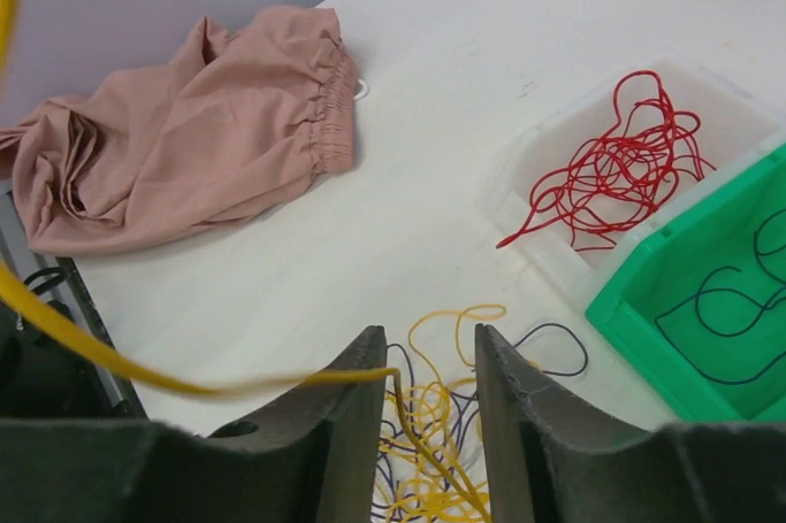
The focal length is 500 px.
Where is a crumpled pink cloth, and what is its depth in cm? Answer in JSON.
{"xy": [178, 150], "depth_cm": 48.4}
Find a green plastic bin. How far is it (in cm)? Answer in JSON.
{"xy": [640, 287], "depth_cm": 32.5}
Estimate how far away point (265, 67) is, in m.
0.48
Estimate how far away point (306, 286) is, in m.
0.43
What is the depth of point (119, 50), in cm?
57.0
